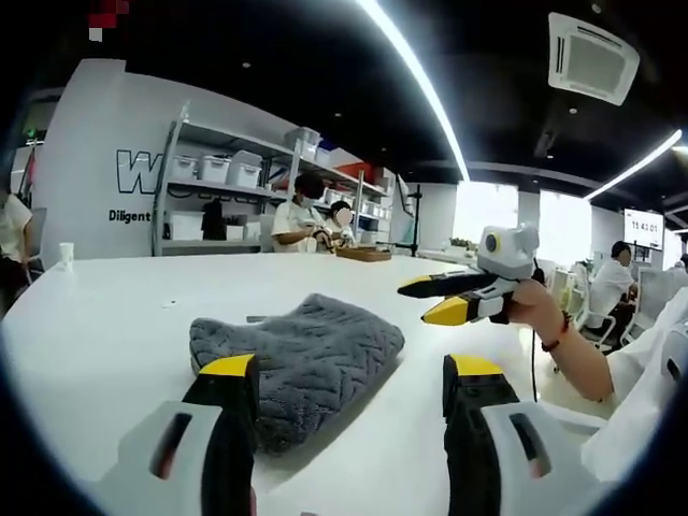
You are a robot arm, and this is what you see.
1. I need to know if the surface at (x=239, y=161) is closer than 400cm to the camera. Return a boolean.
True
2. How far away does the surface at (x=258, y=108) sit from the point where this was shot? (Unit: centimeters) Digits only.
252.5
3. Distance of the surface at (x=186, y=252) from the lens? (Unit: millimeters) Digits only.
2020
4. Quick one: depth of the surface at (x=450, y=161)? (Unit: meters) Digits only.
4.481
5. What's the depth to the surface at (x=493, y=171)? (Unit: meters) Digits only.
4.327
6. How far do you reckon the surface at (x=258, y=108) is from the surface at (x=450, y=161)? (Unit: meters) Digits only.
4.101
